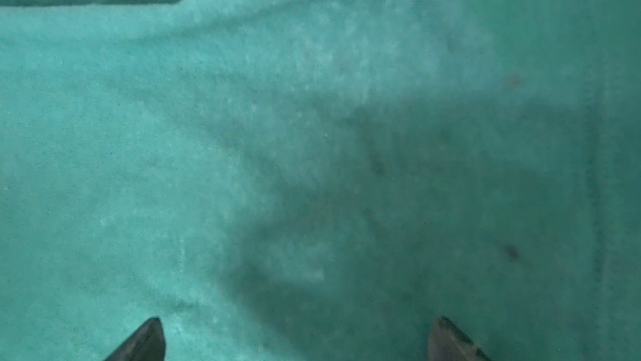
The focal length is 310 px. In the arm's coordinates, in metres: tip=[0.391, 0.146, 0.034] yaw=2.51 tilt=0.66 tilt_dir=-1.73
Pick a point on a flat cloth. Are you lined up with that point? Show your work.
Flat cloth: pixel (243, 135)
Spot straight below the gripper: (309, 323)
Error right in the picture: about -0.024 m
Error up in the picture: about 0.064 m
Picture right, in the arm's axes = (cos(yaw), sin(yaw)) = (cos(2.51), sin(2.51)) = (-0.807, 0.590)
Picture up, in the arm's axes = (-sin(yaw), cos(yaw)) = (-0.590, -0.807)
Move = error right * picture right + error up * picture up = -0.024 * (-0.807, 0.590) + 0.064 * (-0.590, -0.807) = (-0.018, -0.066) m
Goal = tip + move = (0.391, 0.146) + (-0.018, -0.066) = (0.373, 0.080) m
Length of the move = sqrt((-0.018)^2 + (-0.066)^2) = 0.068 m
Lined up (within 0.02 m)? 0.068 >= 0.02, so no
